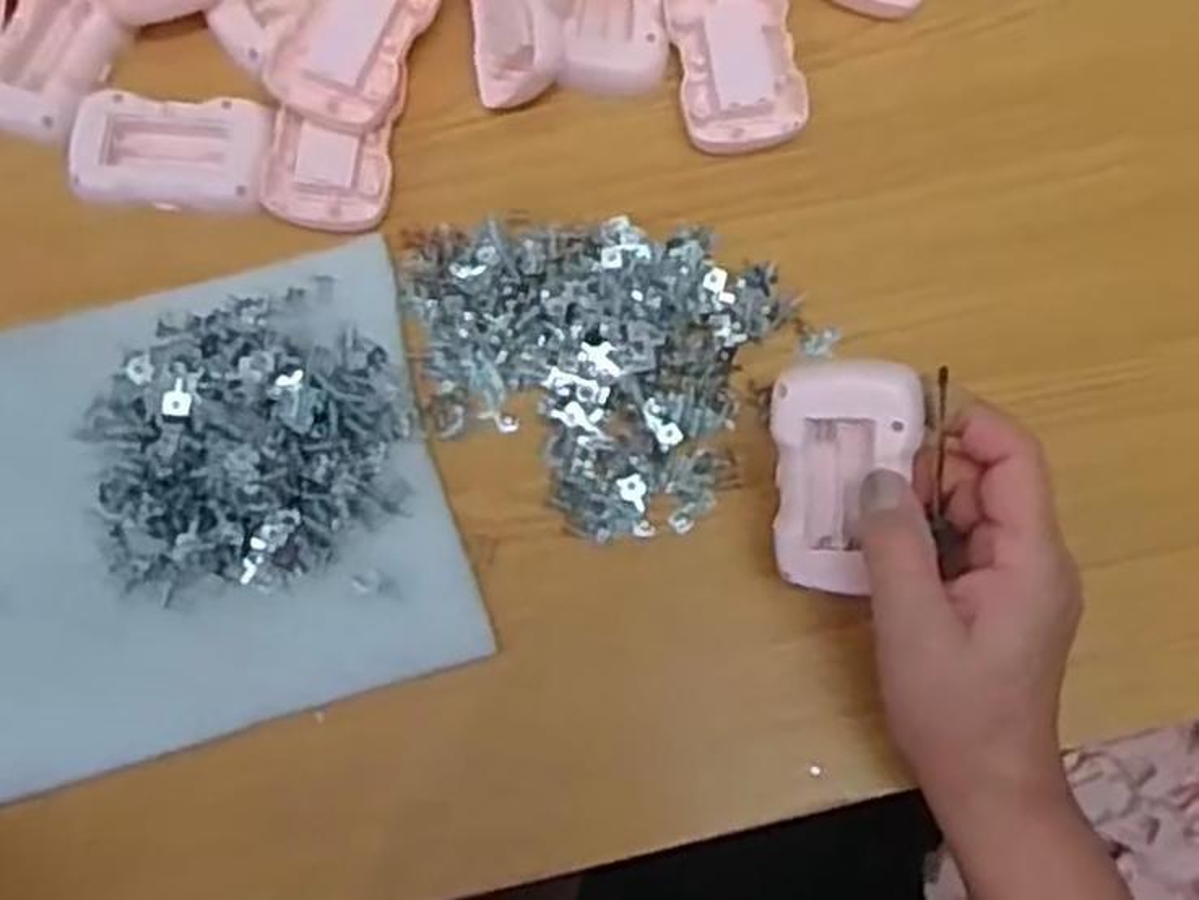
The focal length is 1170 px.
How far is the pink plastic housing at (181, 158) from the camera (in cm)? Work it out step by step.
Edges: (68, 145), (264, 158)
Actual size ≈ 8.8 cm
Apparent size = √((264 − 68)² + (158 − 145)²) = 196 px
Depth = focal length × actual size ÷ apparent size = 1170 × 8.8 ÷ 196 = 52.5 cm
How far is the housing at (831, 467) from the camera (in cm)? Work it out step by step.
Edges: (850, 360), (850, 596)
Actual size ≈ 8.7 cm
Apparent size = 596 − 360 = 236 px
Depth = focal length × actual size ÷ apparent size = 1170 × 8.7 ÷ 236 = 43.1 cm
